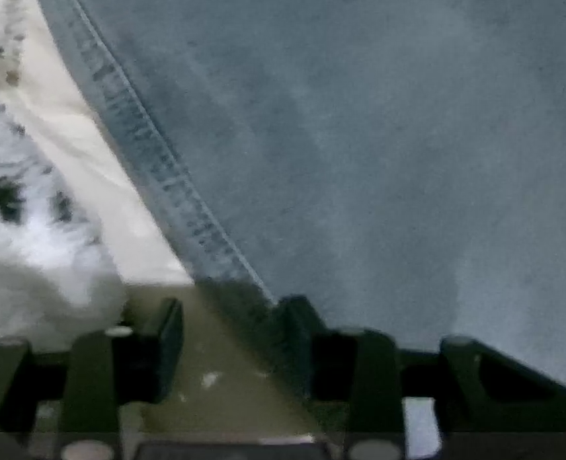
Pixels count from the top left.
In this image, the depth of the spot at (x=347, y=292) is roughly 18.4cm.
The Euclidean distance from the spot at (x=347, y=292) to the spot at (x=358, y=114) measures 6.9cm.
In camera coordinates, the spot at (x=528, y=317) has a depth of 18.9cm.
Along the camera's viewing axis, the spot at (x=86, y=373) is 8.2cm out.
The camera sees the spot at (x=149, y=142) at a depth of 17.8cm.
By my estimate, the spot at (x=358, y=114) is 18.7cm from the camera.
In camera coordinates, the spot at (x=363, y=195) has a depth of 18.6cm.
